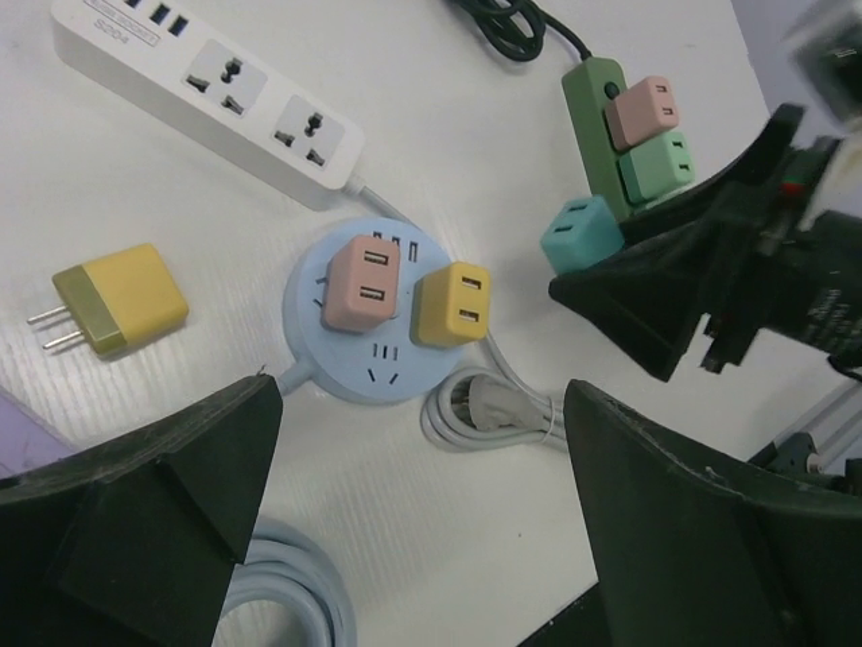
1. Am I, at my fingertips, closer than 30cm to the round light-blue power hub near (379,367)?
Yes
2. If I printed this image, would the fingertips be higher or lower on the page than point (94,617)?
Higher
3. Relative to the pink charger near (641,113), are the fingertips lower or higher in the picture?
Lower
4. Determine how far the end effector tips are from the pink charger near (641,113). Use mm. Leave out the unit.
342
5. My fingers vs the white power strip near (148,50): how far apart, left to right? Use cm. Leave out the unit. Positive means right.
-14
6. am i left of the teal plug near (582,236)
Yes
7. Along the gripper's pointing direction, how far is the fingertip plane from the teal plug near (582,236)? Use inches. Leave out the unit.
5
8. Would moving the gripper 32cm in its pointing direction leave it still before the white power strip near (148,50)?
No
